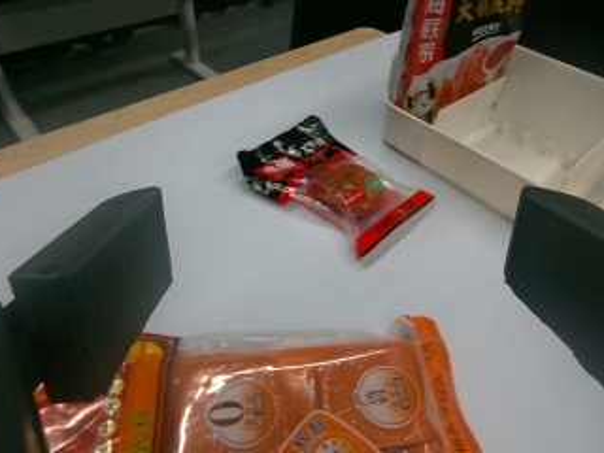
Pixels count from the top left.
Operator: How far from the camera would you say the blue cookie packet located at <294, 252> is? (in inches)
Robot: Not visible.
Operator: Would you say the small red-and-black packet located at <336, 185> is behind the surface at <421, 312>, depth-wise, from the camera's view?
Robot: Yes.
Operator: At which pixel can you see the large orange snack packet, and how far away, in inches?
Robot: <308, 391>, 9.0 in
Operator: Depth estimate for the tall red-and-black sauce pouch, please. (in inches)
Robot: 14.7 in.
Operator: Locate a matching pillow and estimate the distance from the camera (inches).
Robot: No matching pillow in this image.
